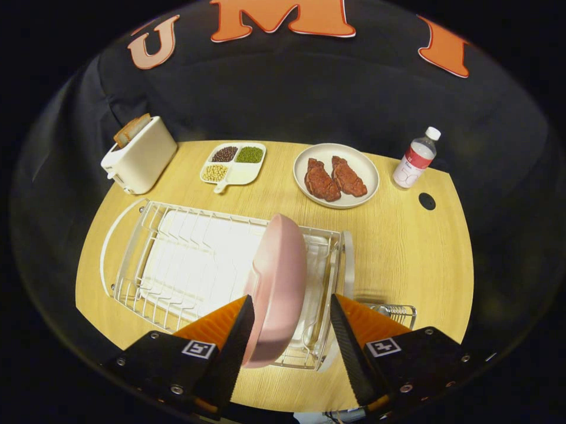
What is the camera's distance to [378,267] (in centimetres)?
31.3

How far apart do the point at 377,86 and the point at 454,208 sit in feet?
1.328

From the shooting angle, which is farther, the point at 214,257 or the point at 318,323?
the point at 214,257

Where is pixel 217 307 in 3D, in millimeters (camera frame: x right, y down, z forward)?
(-117, 190, 284)

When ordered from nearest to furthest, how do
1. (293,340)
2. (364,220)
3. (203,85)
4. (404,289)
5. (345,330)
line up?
1. (345,330)
2. (293,340)
3. (404,289)
4. (364,220)
5. (203,85)

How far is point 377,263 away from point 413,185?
0.847 ft

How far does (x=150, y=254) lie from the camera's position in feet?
1.098

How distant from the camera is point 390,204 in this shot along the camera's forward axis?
1.255 feet

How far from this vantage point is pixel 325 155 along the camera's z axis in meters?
0.454

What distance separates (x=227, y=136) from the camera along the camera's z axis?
606mm

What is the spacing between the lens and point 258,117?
0.509 meters

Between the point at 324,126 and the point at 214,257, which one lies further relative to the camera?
the point at 324,126

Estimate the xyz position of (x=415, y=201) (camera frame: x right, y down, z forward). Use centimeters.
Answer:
(31.4, -3.3, 38.0)

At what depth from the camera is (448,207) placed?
36.2 cm

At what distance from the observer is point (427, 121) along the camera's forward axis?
34.1 centimetres

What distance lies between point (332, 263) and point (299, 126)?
433mm

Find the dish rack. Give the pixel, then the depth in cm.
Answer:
(143, 247), 34.4 cm

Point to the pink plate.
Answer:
[277,282]

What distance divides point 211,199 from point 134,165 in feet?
0.737
